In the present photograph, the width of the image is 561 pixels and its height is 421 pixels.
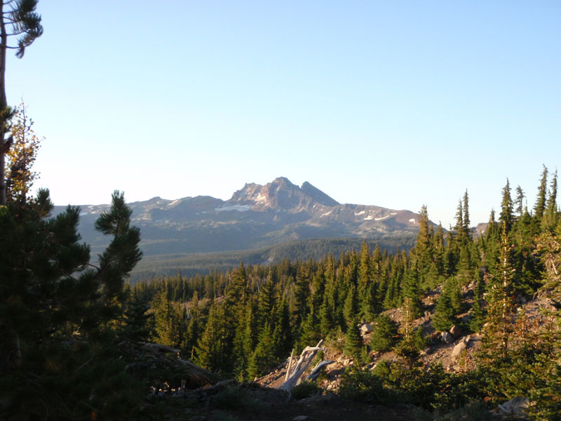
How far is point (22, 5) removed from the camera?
23.5 feet

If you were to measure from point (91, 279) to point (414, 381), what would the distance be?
47.3 feet

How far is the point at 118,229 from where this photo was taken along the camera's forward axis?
7.38m

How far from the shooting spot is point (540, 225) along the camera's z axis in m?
56.9

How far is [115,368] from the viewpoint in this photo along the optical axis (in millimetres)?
6391

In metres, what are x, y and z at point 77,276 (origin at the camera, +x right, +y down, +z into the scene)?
(-3.54, 1.14, 6.68)

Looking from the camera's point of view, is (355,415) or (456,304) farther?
(456,304)

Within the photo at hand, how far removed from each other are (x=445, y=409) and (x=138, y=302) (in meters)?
13.1

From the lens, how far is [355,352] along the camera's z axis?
4453cm

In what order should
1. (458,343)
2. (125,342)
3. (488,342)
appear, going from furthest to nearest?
(458,343), (488,342), (125,342)

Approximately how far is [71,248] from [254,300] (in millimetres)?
54495

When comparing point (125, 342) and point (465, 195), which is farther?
point (465, 195)

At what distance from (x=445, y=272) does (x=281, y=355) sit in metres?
29.0

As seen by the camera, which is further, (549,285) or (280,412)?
(549,285)

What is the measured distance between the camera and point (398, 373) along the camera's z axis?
2006cm

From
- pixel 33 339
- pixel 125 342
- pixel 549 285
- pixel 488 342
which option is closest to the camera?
pixel 33 339

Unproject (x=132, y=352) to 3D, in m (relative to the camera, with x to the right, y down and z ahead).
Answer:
(-4.23, 4.05, 10.95)

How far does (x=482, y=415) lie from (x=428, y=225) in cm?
6848

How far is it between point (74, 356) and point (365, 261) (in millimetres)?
75967

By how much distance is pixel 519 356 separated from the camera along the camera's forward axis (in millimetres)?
18672

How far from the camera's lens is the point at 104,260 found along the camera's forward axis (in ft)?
22.8

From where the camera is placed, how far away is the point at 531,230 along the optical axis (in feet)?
183

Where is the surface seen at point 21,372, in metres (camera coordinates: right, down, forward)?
(-3.85, 2.40, 5.70)
